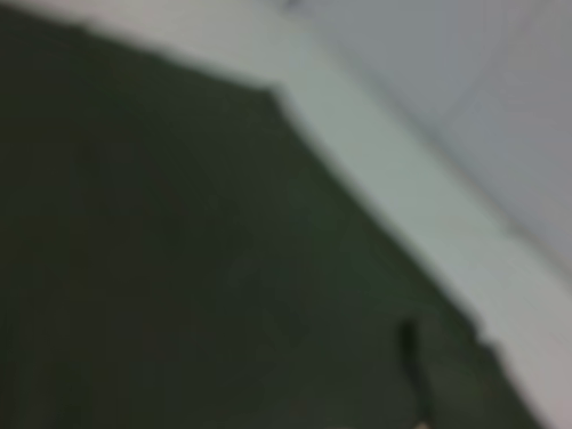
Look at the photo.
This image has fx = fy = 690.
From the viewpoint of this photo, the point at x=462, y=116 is 984 mm away.
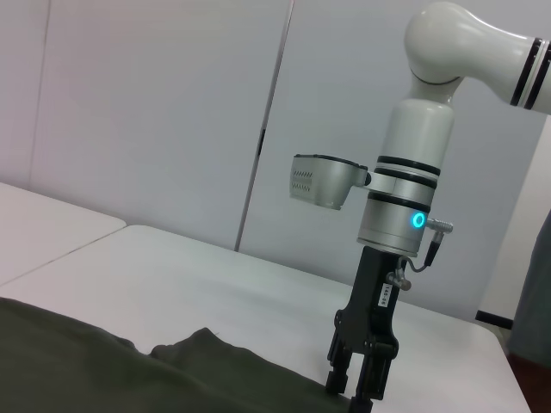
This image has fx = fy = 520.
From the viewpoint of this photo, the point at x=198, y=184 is 815 mm away.
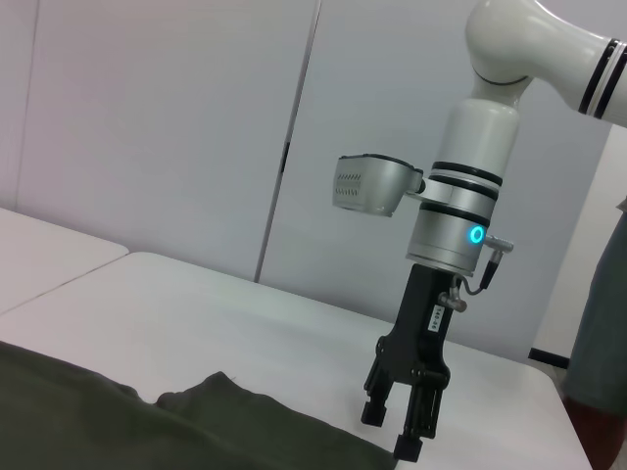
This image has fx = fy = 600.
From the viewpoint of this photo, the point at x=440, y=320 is 449 mm away.
